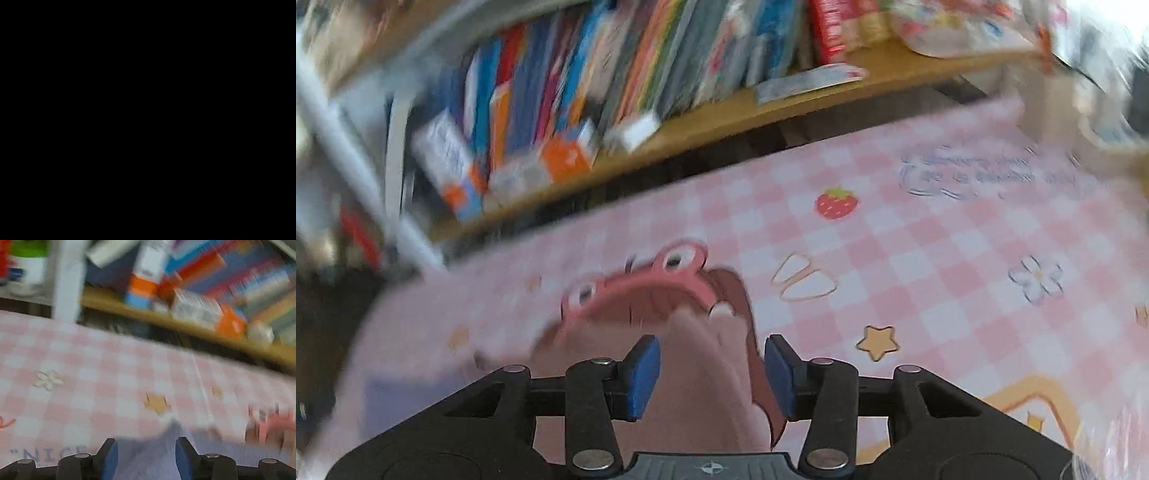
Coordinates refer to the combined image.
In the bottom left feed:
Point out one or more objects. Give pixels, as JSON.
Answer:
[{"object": "garment", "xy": [147, 476]}]

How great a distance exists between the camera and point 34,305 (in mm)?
464

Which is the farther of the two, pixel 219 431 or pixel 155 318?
pixel 155 318

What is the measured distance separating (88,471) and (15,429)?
0.179 meters

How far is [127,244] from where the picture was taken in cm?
36.1

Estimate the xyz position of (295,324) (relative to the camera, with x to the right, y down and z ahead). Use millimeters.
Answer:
(333, -86, 525)

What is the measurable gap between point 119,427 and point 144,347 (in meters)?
0.180

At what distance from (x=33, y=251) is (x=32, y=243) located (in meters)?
0.050

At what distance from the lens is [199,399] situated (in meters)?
0.354

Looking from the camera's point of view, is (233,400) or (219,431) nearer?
(219,431)

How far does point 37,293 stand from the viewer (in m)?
0.464

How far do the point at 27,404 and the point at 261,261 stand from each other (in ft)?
1.529

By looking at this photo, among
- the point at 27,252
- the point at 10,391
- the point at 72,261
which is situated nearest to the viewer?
the point at 10,391

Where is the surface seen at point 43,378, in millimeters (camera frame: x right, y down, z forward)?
(-128, 21, 302)

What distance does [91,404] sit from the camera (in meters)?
0.290

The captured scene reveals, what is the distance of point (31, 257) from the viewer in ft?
1.384

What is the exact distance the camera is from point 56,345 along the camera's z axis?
36.5 cm

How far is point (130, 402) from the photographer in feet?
1.019
